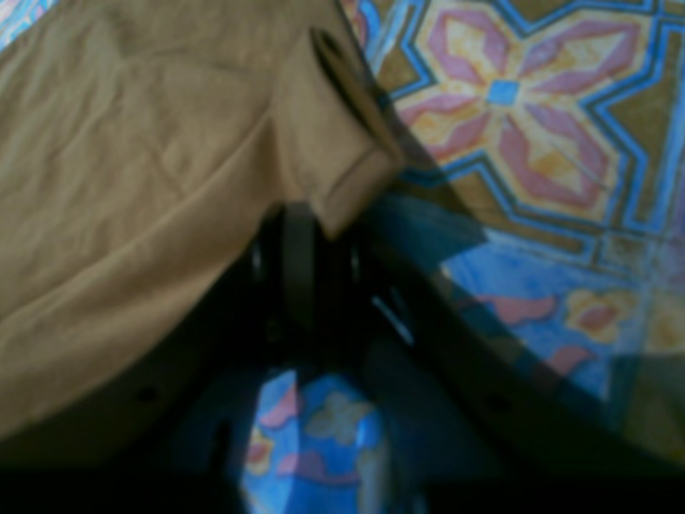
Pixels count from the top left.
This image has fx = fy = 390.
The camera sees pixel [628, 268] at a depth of 107 mm.
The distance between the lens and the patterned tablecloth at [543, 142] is 121 mm.
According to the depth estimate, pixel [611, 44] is 124 mm from the camera.
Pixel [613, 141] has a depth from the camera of 116 mm.
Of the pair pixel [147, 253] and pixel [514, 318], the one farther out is pixel [147, 253].
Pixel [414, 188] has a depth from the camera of 128 mm.
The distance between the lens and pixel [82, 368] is 127 mm.
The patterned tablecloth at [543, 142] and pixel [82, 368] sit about 165 mm from each other.
